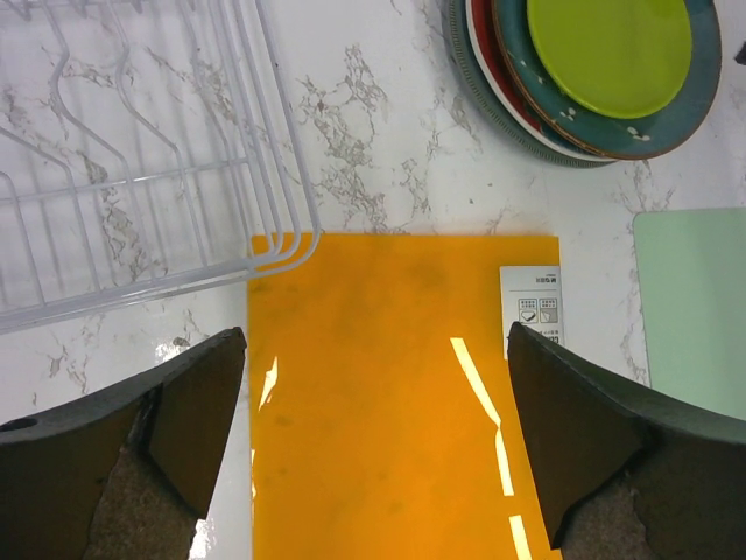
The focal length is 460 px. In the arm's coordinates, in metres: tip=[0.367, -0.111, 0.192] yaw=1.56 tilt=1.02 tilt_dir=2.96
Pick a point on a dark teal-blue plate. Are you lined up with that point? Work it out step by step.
Dark teal-blue plate: at (620, 139)
Spot straight below the gripper: (309, 337)
Offset right in the image ≈ 0.229 m
Offset up in the image ≈ 0.150 m
Image right, in the arm's axes = (cos(yaw), sin(yaw)) = (cos(1.56), sin(1.56)) = (0.011, 1.000)
Image up, in the arm's axes = (-sin(yaw), cos(yaw)) = (-1.000, 0.011)
Move = offset right × image right + offset up × image up = 0.229 × (0.011, 1.000) + 0.150 × (-1.000, 0.011) = (-0.147, 0.231) m
New position = tip + move = (0.367, -0.111) + (-0.147, 0.231) = (0.220, 0.120) m
Length of the move = √((-0.147)² + 0.231²) = 0.274 m
Lined up (within 0.02 m)? 0.274 ≥ 0.02, so no
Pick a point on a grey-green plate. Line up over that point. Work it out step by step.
Grey-green plate: at (495, 113)
Spot straight below the gripper: (309, 337)
Offset right in the image ≈ 0.134 m
Offset up in the image ≈ 0.167 m
Image right, in the arm's axes = (cos(yaw), sin(yaw)) = (cos(1.56), sin(1.56)) = (0.011, 1.000)
Image up, in the arm's axes = (-sin(yaw), cos(yaw)) = (-1.000, 0.011)
Move = offset right × image right + offset up × image up = 0.134 × (0.011, 1.000) + 0.167 × (-1.000, 0.011) = (-0.166, 0.136) m
New position = tip + move = (0.367, -0.111) + (-0.166, 0.136) = (0.201, 0.025) m
Length of the move = √((-0.166)² + 0.136²) = 0.215 m
Lined up before the move (within 0.02 m)? 0.215 ≥ 0.02, so no
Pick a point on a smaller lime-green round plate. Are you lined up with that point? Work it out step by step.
Smaller lime-green round plate: at (618, 55)
Spot straight below the gripper: (309, 337)
Offset right in the image ≈ 0.232 m
Offset up in the image ≈ 0.219 m
Image right, in the arm's axes = (cos(yaw), sin(yaw)) = (cos(1.56), sin(1.56)) = (0.011, 1.000)
Image up, in the arm's axes = (-sin(yaw), cos(yaw)) = (-1.000, 0.011)
Move = offset right × image right + offset up × image up = 0.232 × (0.011, 1.000) + 0.219 × (-1.000, 0.011) = (-0.216, 0.234) m
New position = tip + move = (0.367, -0.111) + (-0.216, 0.234) = (0.151, 0.123) m
Length of the move = √((-0.216)² + 0.234²) = 0.318 m
Lined up (within 0.02 m)? 0.318 ≥ 0.02, so no
